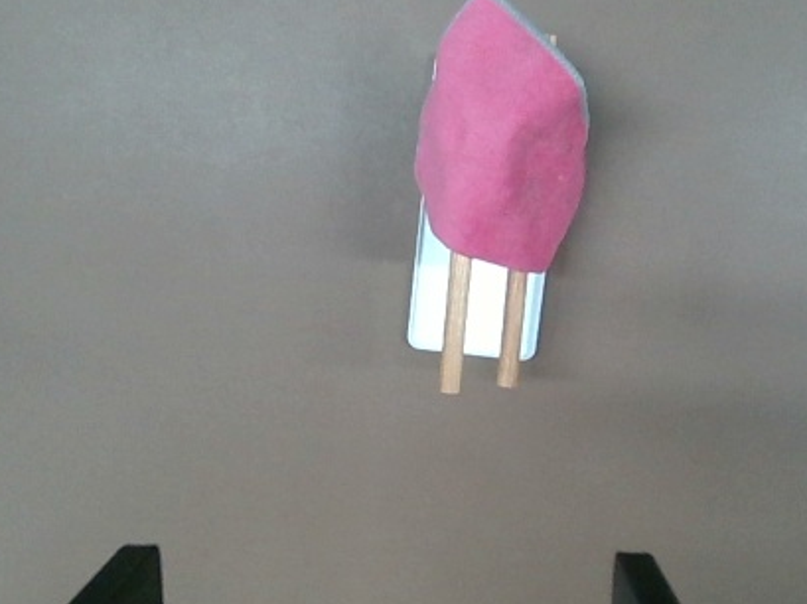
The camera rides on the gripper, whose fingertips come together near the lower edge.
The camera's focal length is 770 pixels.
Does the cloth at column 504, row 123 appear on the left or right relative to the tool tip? Right
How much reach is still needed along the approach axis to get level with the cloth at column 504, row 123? 31.4 centimeters
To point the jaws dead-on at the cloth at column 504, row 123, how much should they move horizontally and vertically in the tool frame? Right by 5.0 centimeters / up by 14.5 centimeters
